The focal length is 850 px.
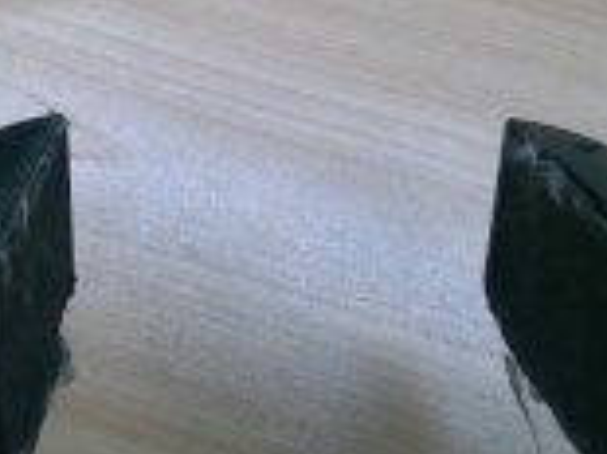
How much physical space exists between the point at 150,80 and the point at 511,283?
2.86 inches

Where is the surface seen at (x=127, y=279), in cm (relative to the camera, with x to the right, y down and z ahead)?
(-2.7, 0.8, 12.7)

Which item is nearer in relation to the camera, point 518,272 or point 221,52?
point 518,272

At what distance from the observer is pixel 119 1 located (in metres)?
0.149

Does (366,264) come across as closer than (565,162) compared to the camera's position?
No

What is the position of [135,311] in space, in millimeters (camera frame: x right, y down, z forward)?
(-25, 12, 125)

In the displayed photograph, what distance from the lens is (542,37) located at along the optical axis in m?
0.154

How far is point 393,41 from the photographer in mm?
151

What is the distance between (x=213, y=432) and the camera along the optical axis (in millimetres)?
119

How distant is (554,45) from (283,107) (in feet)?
0.165

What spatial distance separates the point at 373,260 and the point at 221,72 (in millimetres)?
42

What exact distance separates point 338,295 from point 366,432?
20 mm

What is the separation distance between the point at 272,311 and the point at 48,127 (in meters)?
0.049

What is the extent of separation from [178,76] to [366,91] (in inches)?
1.27

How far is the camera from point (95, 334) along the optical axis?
0.123m

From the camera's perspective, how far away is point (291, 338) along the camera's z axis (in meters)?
0.126

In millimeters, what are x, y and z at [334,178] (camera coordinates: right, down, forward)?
(5, -8, 138)

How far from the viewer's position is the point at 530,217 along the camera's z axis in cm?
9.4

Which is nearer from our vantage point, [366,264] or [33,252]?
[33,252]

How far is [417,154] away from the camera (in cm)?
14.2

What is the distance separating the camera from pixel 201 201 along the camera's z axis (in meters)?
0.134
